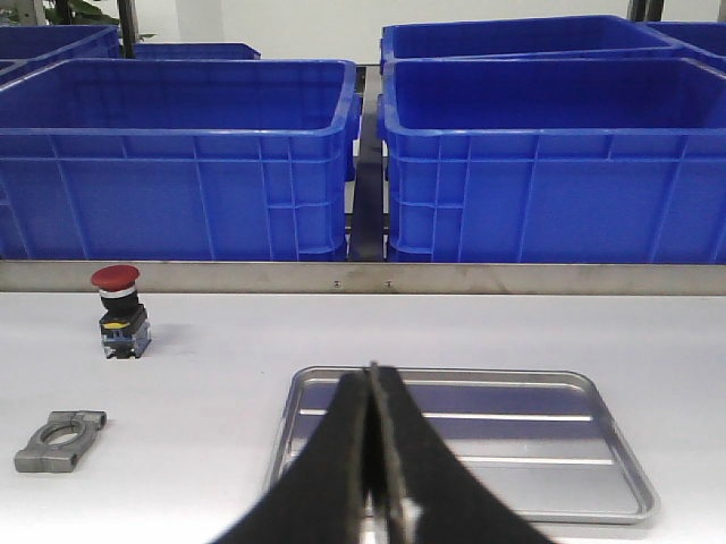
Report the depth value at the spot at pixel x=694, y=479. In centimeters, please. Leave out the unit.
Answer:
34.6
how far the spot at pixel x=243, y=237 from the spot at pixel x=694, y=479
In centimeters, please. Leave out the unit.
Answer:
42.5
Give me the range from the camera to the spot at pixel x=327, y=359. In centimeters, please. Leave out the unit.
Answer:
47.5
